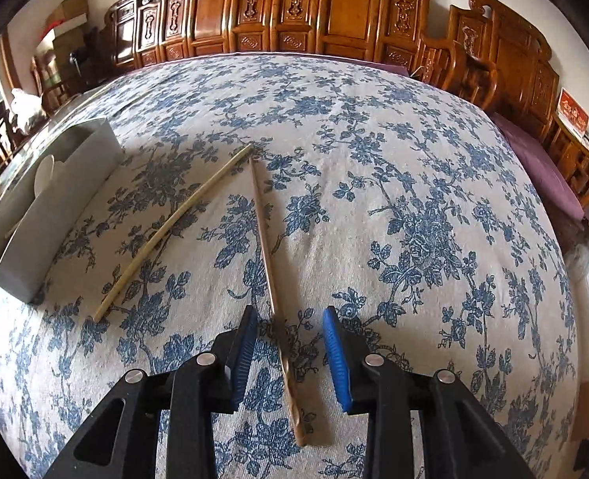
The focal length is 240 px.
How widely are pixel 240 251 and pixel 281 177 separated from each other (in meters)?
0.07

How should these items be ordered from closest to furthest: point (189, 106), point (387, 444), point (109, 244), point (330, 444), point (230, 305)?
point (387, 444) → point (330, 444) → point (230, 305) → point (109, 244) → point (189, 106)

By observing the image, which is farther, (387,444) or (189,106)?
(189,106)

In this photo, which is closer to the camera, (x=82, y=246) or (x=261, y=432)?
(x=261, y=432)

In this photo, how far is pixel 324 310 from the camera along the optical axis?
0.12m

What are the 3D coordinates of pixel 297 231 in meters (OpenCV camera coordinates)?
(0.002, -0.005, 0.158)

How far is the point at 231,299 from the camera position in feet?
0.43

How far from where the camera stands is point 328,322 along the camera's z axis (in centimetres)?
10.8

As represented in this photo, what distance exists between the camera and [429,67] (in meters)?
0.58

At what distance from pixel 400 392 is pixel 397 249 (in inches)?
4.27

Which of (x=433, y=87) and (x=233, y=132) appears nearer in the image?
(x=233, y=132)

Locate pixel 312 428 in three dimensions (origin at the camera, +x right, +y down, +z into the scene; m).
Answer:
(0.010, 0.093, 0.093)

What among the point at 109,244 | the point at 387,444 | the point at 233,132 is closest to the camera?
the point at 387,444

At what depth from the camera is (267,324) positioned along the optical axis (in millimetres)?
124

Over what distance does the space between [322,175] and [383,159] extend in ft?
0.22

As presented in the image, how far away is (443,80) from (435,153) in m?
0.49

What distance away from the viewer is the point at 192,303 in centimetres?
12.9

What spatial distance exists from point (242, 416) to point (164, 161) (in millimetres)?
223

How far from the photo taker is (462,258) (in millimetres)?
150

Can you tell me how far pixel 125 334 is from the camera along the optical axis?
0.11 m

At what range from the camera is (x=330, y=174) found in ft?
0.63

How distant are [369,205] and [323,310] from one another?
0.288 feet

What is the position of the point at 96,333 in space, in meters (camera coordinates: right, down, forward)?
(-0.132, 0.060, 0.111)
